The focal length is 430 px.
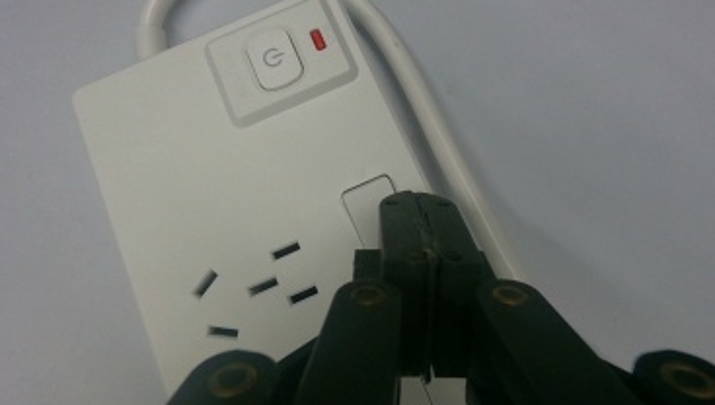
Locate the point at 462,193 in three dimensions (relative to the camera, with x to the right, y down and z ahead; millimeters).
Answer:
(32, -3, 127)

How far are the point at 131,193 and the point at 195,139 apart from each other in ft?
0.079

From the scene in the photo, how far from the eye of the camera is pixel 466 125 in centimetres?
14.0

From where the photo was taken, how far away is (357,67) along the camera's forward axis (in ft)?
0.394

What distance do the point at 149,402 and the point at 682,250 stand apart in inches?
6.83

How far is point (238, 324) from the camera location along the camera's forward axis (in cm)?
11.2

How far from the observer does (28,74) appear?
0.534 feet

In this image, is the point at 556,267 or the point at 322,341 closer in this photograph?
the point at 322,341

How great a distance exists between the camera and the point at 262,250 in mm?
114

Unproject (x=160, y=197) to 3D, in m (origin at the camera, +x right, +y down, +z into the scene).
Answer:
(-0.055, -0.001, 0.121)

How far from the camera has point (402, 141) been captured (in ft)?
0.379

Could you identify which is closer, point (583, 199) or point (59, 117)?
point (583, 199)

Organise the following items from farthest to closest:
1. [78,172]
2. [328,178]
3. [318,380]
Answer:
[78,172], [328,178], [318,380]

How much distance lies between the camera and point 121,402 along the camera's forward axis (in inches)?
5.36

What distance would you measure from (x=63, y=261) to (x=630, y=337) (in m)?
0.185

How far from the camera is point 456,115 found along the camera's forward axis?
0.141 metres

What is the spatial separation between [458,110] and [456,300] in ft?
0.279

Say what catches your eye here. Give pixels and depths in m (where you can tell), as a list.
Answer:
- white cord [421,98]
- strip [205,193]: 0.119 m
